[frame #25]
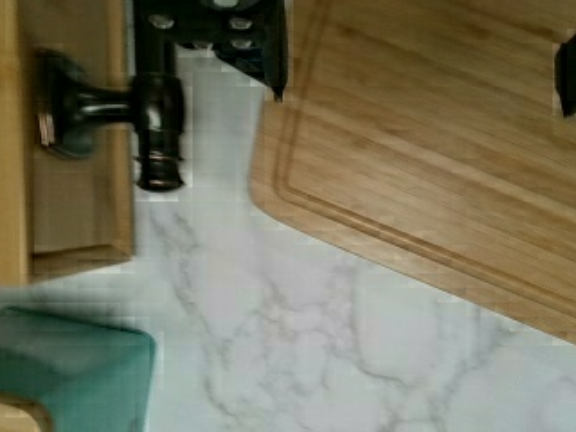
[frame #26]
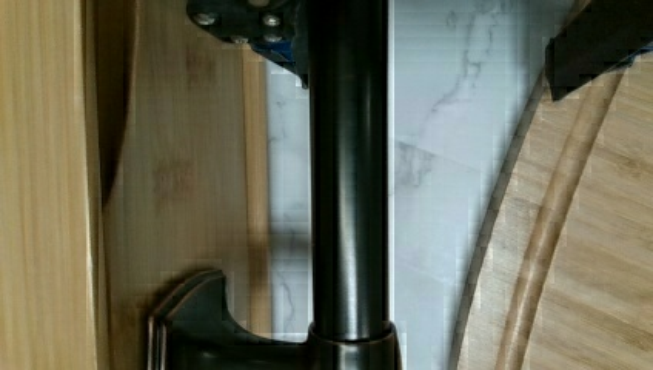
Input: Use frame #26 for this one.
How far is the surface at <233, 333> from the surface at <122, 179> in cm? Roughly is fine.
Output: 6
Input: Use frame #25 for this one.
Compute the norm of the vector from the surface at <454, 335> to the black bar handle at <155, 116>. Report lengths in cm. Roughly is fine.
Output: 23
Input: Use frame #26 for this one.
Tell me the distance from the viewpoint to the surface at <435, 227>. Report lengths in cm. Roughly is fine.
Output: 21
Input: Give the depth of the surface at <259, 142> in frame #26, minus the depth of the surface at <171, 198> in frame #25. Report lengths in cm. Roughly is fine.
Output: -17
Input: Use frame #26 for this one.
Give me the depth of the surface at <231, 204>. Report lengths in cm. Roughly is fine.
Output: 18
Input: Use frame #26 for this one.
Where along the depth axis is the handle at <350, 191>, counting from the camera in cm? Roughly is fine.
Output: 12
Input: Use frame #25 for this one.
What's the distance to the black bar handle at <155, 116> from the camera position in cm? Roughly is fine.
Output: 28
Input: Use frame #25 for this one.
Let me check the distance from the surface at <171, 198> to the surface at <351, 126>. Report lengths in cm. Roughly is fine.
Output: 13
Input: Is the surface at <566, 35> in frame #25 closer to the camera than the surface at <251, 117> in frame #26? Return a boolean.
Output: false
